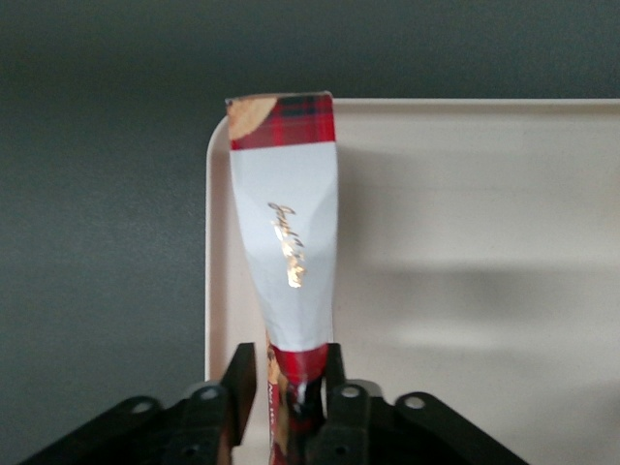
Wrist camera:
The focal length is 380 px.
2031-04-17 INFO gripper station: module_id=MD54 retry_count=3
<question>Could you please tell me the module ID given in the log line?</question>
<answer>The module ID is MD54.</answer>
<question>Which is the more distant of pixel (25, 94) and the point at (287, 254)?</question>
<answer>Ranking pixel (25, 94) and the point at (287, 254) by depth, the farther comes out as pixel (25, 94).</answer>
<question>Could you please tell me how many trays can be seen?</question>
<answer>There is one tray in view.</answer>
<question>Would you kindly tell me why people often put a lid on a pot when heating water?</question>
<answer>A lid keeps the heat and steam in, so the water boils sooner.</answer>
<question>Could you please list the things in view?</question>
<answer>A white package with red plaid ends, a pale tray, a dark grey surface and black gripper fingers are in view.</answer>
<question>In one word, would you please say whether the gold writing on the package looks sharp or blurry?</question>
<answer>Blurry.</answer>
